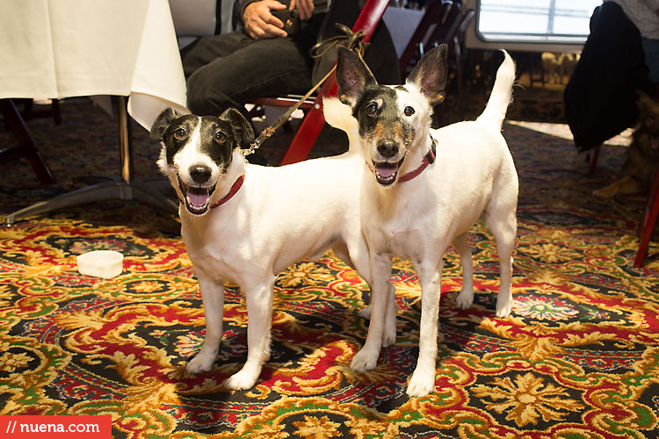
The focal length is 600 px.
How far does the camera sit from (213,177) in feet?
4.80

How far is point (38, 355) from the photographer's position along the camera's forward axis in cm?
186

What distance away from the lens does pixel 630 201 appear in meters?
3.71

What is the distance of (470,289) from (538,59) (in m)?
5.01

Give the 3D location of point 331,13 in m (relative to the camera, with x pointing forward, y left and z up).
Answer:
(2.37, -0.01, 0.81)

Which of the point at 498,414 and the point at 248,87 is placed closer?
the point at 498,414

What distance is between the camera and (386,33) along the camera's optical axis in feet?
7.98

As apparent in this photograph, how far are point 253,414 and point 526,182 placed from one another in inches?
124

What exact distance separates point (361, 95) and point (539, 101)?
544cm

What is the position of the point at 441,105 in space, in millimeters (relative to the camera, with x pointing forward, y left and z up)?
(5531, -1031, 1047)

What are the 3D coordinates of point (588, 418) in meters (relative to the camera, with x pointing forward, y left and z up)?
(1.59, -0.69, -0.53)

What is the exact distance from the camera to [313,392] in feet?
5.60

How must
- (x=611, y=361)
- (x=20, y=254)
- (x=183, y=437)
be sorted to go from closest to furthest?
(x=183, y=437) < (x=611, y=361) < (x=20, y=254)

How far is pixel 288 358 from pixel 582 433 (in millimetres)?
859

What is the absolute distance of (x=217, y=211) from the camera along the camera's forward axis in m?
1.61

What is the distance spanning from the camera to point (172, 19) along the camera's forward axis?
264cm

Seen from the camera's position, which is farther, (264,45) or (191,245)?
(264,45)

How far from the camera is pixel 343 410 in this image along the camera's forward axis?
1.62 meters

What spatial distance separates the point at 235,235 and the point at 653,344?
1425 mm

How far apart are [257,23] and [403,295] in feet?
4.28

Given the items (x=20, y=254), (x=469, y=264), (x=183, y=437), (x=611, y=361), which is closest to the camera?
(x=183, y=437)

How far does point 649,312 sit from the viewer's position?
2.24 metres

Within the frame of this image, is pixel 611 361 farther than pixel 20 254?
No
